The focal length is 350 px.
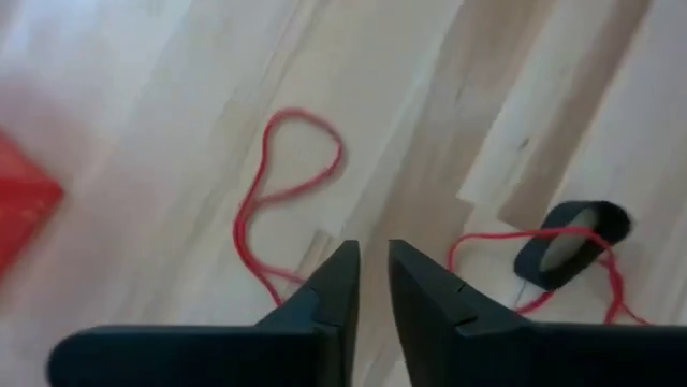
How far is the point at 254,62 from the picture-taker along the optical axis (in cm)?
19.0

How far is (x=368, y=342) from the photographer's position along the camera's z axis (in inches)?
7.06

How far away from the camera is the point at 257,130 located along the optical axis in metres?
0.188

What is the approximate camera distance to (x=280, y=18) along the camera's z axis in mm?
190

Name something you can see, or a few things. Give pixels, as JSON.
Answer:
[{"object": "single short black band", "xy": [569, 244]}]

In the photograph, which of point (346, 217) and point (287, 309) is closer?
point (287, 309)

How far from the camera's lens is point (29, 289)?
0.618 feet

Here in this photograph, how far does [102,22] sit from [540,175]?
25.5 centimetres

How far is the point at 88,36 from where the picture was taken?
0.194 meters

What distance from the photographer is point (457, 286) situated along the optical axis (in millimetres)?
73

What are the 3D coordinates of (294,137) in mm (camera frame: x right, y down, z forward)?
(-27, -32, 187)

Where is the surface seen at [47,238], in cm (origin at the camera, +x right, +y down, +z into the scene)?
(-16.4, 2.3, 18.9)

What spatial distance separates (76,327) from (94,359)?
0.661ft

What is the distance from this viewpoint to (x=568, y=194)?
7.04 inches

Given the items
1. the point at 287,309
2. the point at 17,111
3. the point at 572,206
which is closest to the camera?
the point at 287,309

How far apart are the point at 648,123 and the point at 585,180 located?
0.146 feet

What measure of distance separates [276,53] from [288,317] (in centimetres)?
16.5
